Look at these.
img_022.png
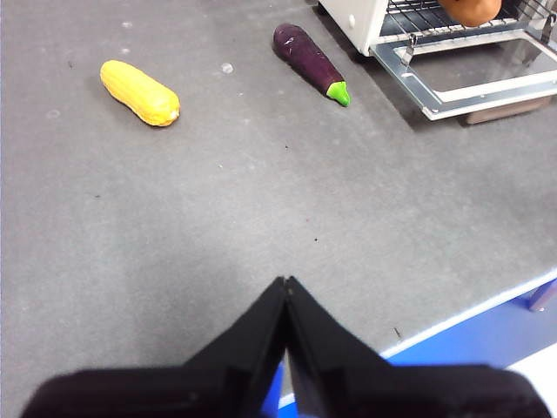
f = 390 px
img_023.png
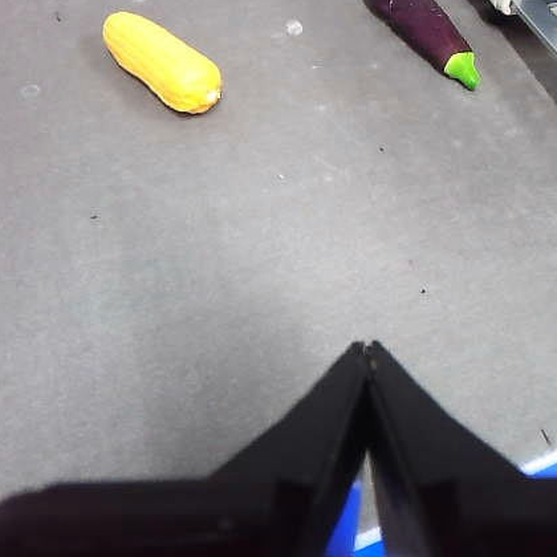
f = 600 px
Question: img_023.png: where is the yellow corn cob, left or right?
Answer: left

